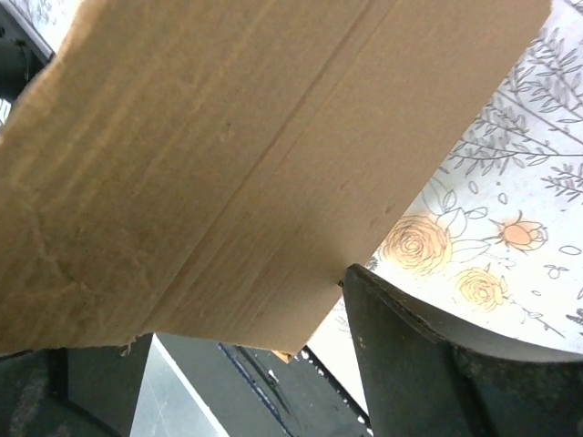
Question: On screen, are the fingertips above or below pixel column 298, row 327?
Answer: above

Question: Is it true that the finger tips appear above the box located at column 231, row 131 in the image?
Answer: no

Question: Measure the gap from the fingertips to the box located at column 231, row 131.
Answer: 7.6 cm

